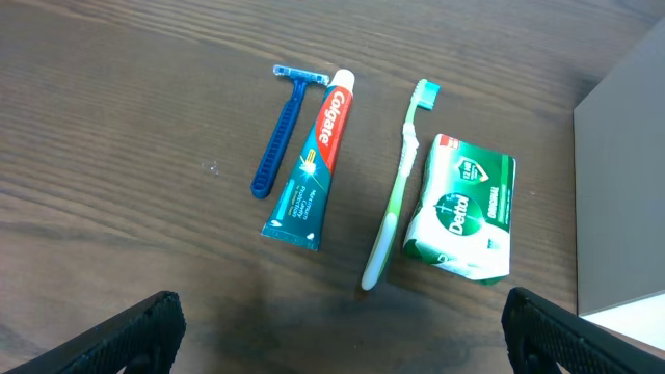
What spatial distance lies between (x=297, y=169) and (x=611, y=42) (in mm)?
379

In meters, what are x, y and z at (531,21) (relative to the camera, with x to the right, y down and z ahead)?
(0.214, -0.182, 0.365)

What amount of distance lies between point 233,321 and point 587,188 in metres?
0.247

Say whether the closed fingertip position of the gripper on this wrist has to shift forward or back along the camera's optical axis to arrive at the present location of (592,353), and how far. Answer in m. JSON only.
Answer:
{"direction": "back", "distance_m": 0.032}

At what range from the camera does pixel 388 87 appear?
286 millimetres

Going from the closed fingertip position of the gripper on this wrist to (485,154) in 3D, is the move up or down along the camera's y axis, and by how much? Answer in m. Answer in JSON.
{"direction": "up", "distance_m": 0.056}

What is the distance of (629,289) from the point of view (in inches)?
6.67

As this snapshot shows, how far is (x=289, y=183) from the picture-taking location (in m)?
0.213

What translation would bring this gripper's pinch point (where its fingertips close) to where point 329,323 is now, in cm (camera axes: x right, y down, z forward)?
(-0.2, 4.0, 8.8)

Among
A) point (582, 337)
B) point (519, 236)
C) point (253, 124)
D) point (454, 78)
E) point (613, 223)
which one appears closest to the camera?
point (582, 337)

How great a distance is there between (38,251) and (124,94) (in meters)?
0.126

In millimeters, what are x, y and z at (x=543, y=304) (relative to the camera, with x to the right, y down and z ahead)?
(50, 28, 81)

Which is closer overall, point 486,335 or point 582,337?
point 582,337

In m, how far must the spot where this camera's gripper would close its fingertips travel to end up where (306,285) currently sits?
0.101

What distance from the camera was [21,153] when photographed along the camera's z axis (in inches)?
8.63

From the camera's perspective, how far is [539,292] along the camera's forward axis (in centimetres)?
20.3

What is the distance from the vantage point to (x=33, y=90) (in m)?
0.247

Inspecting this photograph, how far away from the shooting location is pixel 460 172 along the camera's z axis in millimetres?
208

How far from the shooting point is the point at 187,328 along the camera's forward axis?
175mm

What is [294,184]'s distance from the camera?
213 mm

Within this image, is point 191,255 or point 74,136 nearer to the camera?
point 191,255

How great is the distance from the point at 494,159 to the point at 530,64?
0.170 metres

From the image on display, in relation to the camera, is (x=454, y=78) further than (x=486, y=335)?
Yes

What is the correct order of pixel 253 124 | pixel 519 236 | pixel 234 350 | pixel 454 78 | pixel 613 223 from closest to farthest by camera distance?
pixel 234 350
pixel 613 223
pixel 519 236
pixel 253 124
pixel 454 78

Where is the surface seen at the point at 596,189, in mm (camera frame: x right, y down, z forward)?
(174, 1, 221)

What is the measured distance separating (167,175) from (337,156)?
11.4 centimetres

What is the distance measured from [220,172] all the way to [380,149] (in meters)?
0.114
